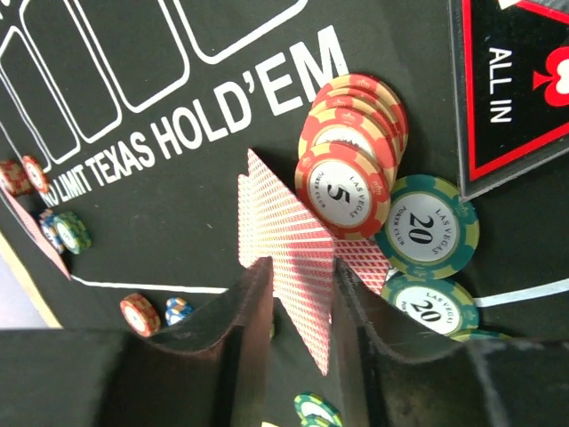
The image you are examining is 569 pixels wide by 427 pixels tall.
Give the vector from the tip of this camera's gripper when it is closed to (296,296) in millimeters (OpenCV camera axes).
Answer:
(0, 8, 20)

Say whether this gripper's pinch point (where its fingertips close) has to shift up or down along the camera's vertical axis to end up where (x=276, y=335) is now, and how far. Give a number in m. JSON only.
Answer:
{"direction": "down", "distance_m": 0.050}

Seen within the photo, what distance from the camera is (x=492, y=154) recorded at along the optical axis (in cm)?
11.2

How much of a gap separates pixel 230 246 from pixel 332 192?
10.6 centimetres

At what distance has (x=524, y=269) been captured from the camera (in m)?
0.128

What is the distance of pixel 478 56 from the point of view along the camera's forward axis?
104 millimetres

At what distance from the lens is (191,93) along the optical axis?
0.638 feet

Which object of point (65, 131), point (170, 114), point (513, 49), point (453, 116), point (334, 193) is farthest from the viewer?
point (65, 131)

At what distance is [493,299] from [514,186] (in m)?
0.046

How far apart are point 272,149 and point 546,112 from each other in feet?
0.354

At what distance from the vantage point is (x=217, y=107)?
0.614 ft

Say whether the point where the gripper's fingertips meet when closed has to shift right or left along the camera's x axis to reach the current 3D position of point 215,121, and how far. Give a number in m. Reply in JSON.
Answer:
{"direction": "left", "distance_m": 0.039}

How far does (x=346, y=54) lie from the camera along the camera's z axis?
135mm

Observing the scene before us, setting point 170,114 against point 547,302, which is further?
point 170,114

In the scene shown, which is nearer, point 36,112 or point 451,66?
point 451,66

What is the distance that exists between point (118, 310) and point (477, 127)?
0.411 metres

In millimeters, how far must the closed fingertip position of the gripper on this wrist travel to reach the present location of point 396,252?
40

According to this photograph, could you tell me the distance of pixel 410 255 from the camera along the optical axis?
0.474ft

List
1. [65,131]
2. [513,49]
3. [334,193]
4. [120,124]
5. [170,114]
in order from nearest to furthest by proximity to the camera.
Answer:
[513,49] → [334,193] → [170,114] → [120,124] → [65,131]

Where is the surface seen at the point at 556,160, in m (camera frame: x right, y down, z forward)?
(0.079, -0.015, 0.108)

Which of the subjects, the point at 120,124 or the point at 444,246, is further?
the point at 120,124

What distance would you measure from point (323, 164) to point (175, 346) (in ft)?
0.292

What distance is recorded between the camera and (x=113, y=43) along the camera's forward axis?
0.217m

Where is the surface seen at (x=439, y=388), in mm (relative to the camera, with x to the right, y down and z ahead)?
(17, 19, 40)

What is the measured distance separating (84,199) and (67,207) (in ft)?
0.163

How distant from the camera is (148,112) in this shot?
0.740ft

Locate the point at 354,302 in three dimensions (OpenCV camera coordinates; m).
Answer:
(0.018, 0.022, 0.096)
